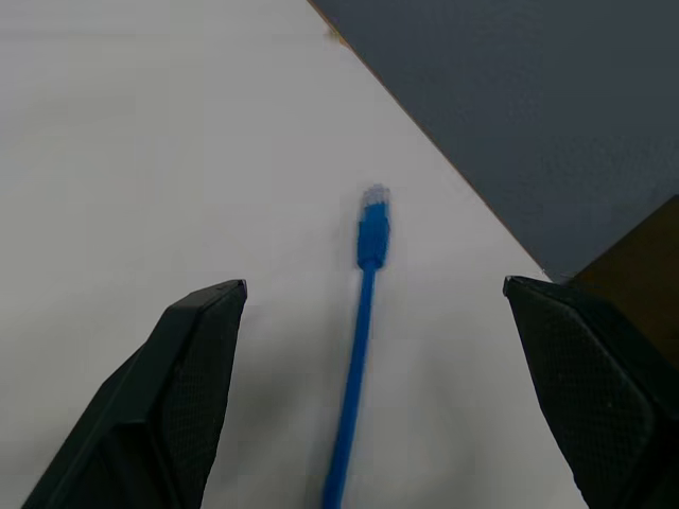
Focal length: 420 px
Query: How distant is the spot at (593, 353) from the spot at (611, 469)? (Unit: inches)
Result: 0.7 inches
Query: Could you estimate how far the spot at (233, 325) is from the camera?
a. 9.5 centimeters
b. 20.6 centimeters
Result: a
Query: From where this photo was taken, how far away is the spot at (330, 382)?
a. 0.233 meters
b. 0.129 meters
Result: b
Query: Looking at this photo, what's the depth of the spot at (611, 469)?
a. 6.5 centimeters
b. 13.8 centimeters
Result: a
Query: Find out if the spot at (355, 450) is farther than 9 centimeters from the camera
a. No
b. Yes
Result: b
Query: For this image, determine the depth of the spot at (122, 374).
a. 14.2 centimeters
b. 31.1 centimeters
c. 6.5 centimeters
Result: c
